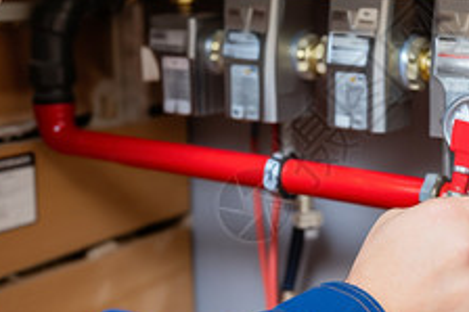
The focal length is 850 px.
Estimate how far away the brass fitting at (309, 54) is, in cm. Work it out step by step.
Edges: (309, 33), (309, 80)
Actual span ~ 4.7 cm
Apparent span = 80 - 33 = 47 px
Distance from the camera = focal length * actual span / apparent span = 850 * 4.7 / 47 = 85.0 cm
